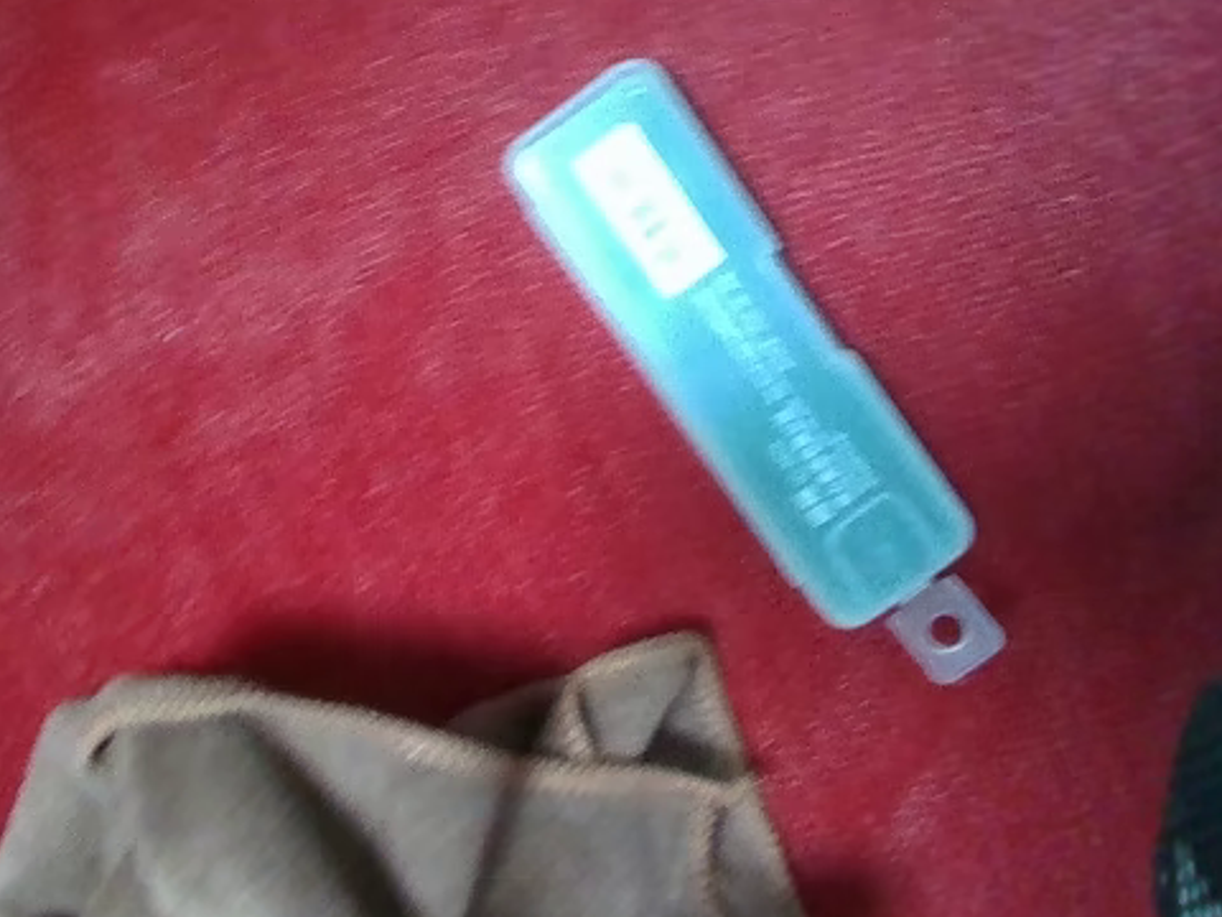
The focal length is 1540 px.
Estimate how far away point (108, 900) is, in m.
0.286
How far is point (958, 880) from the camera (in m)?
0.351
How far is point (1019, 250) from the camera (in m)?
0.339
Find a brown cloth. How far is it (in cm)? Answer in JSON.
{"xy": [225, 849], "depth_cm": 27.3}
